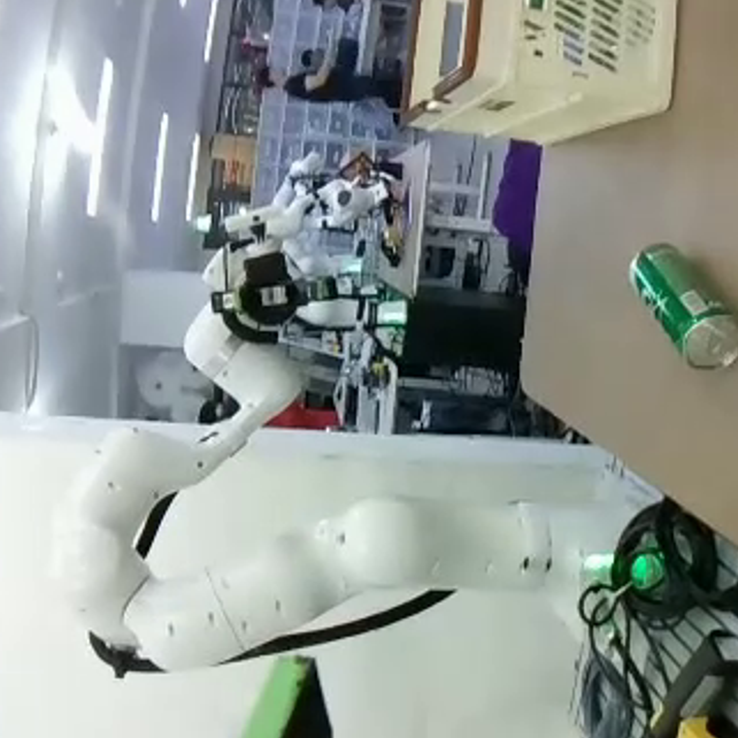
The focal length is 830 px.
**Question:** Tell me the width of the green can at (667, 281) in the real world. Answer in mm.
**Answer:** approximately 48 millimetres

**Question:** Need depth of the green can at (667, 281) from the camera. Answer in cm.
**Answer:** approximately 65.8 centimetres

